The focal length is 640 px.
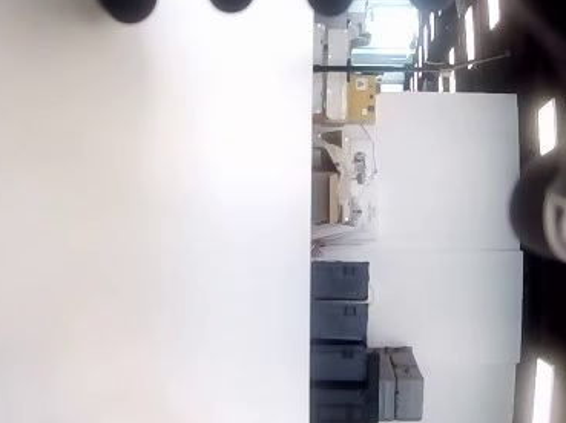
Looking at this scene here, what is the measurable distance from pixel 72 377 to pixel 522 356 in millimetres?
4612

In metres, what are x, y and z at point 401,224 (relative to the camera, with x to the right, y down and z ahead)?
(0.810, 0.090, 4.381)

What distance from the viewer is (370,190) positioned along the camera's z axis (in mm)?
4317

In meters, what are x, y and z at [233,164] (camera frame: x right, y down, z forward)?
(-0.020, -0.019, 0.258)

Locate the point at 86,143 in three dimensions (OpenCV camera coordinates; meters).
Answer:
(-0.039, -0.013, 0.123)

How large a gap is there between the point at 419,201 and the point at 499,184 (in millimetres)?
567

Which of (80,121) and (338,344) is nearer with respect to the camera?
(80,121)

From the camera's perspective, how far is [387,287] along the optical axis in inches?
173.76

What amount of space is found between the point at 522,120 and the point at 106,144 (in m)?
4.391

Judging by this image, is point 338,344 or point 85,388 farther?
point 338,344

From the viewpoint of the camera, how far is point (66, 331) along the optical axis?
11.5 cm

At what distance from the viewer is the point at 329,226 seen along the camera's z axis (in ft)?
13.857

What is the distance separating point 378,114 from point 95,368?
433.6cm

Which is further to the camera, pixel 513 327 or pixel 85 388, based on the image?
pixel 513 327

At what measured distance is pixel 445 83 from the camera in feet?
15.225

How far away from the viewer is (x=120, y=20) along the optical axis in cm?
12.6

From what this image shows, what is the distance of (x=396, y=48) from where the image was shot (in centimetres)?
463.3

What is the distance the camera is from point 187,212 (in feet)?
0.644

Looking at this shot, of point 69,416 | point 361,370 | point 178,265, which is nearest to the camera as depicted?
point 69,416

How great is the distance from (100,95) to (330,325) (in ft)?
13.104

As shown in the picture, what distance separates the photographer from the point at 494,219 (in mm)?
4247

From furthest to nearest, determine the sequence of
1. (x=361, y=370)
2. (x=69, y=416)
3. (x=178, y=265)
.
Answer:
(x=361, y=370)
(x=178, y=265)
(x=69, y=416)

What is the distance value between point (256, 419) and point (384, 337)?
4.237 metres
